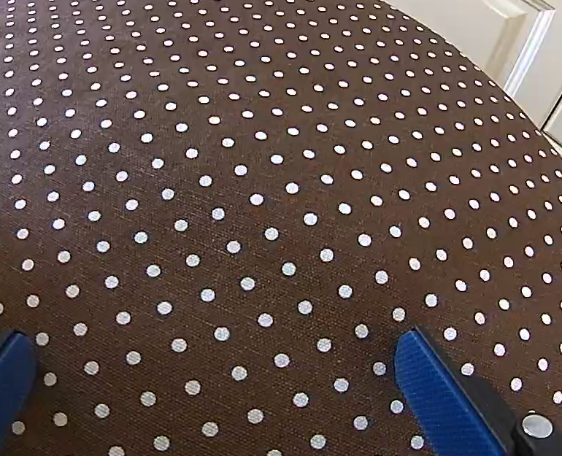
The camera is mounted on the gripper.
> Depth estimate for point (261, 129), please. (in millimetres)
159
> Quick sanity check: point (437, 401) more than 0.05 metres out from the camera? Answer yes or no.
yes
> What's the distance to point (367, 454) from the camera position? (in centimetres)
10.5
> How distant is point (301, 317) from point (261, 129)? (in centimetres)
7.1
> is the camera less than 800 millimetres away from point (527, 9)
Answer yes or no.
yes
